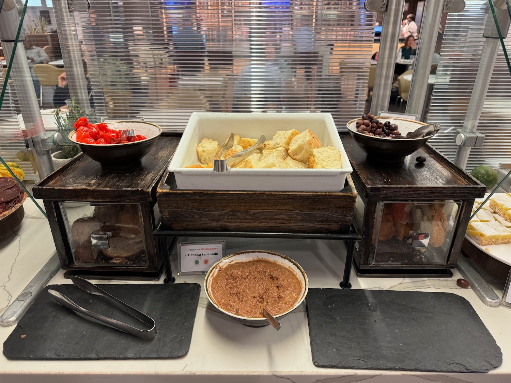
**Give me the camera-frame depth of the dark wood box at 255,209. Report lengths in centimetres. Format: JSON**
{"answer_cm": 80.0}

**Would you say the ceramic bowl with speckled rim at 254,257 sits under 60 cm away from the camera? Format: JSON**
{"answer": false}

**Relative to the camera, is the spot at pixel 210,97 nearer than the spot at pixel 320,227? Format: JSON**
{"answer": false}

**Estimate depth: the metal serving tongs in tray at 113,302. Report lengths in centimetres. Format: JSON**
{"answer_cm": 81.3}

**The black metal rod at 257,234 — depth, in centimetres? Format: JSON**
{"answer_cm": 81.1}

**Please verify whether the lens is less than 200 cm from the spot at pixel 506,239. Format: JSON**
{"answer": true}

